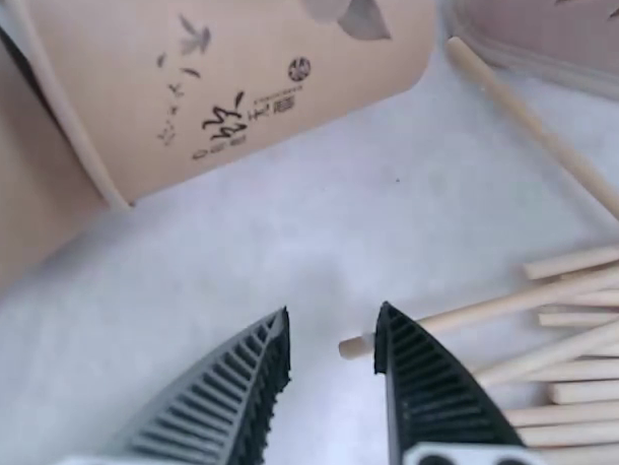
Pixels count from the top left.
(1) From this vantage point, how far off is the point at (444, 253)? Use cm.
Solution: 13.4 cm
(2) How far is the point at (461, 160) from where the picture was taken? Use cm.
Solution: 13.5 cm
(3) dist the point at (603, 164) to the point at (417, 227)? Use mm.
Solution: 60 mm
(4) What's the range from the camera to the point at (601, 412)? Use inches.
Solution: 4.8 in
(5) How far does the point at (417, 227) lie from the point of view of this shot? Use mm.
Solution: 134 mm
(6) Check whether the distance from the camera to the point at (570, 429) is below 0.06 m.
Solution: nope
